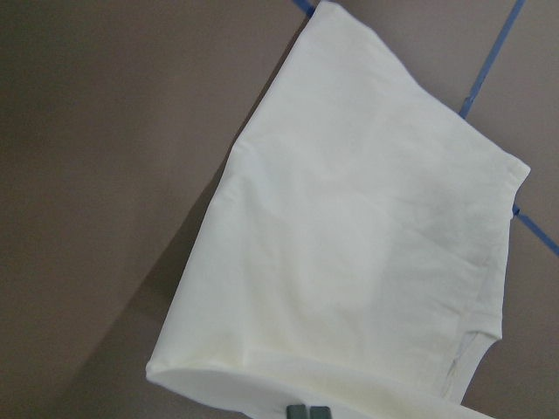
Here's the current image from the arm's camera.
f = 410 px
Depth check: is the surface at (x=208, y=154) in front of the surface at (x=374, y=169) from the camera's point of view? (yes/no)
yes
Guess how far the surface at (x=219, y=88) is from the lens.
about 13.0in
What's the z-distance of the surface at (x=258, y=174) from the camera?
about 13.3in
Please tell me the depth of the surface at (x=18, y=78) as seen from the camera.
about 11.0in
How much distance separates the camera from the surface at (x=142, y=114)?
about 12.2in
